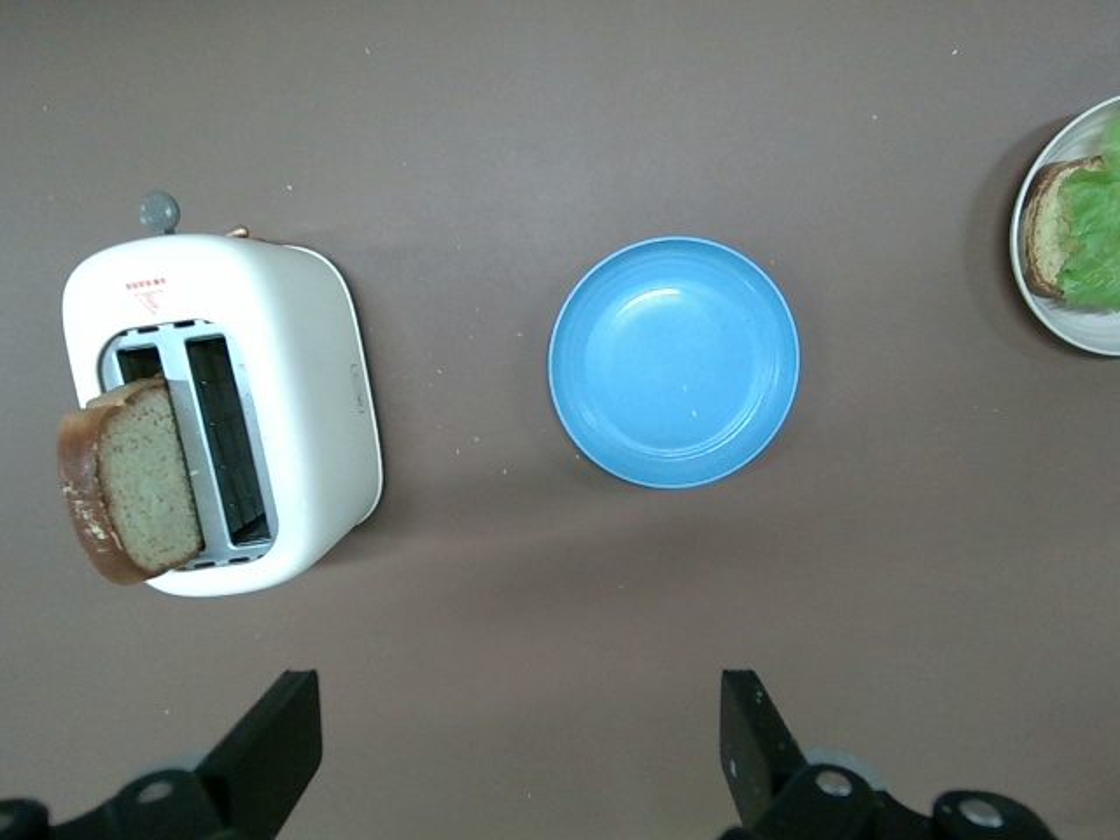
Of the two sideways gaps around the toaster at pixel [247, 322], is the gap to the left border the larger one?
No

Which would need the larger protective sleeve, the slice at pixel [123, 464] or the blue plate at pixel [674, 354]?
The blue plate

Is it true that the toaster at pixel [247, 322] is anywhere but the right half of the image?
Yes

Which should you avoid if you want the larger object, the blue plate at pixel [674, 354] or the slice at pixel [123, 464]?
The slice

If you cut the photo in half but wanted to keep the slice at pixel [123, 464], which half would you keep, left or right?
Left

